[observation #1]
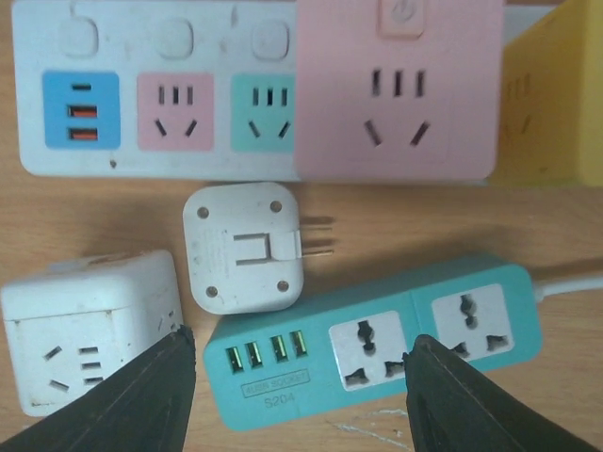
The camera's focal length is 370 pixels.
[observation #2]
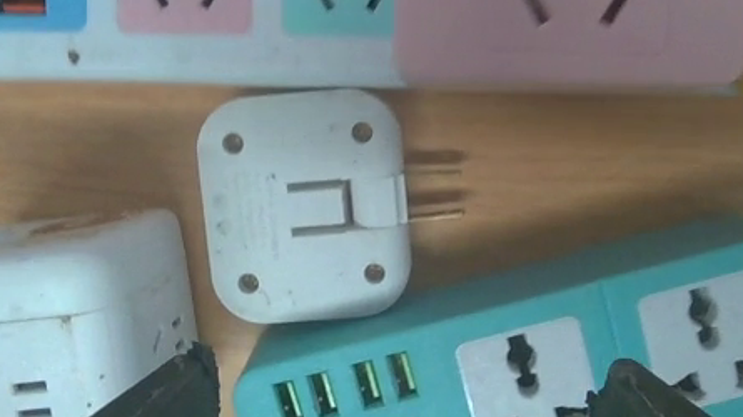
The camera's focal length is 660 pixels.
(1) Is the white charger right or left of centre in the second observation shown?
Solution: left
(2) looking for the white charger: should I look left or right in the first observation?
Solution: left
